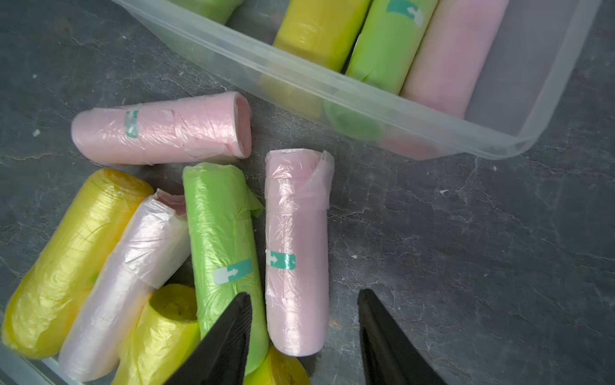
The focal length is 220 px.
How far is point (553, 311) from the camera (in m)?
0.178
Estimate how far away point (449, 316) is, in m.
0.183
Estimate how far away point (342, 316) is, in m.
0.190
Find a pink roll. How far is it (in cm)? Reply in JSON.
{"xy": [197, 129], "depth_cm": 16.5}
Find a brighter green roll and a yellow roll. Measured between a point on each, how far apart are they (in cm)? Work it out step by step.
Brighter green roll: pixel (223, 205), depth ≈ 15.8 cm
Yellow roll: pixel (48, 298), depth ≈ 16.3 cm
Gap in the image plane ≈ 15.0 cm
Depth gap = 16.3 - 15.8 = 0.5 cm
Total distance = √(gap in the image plane² + depth gap²) = √(15.0² + 0.5²) = 15.0 cm
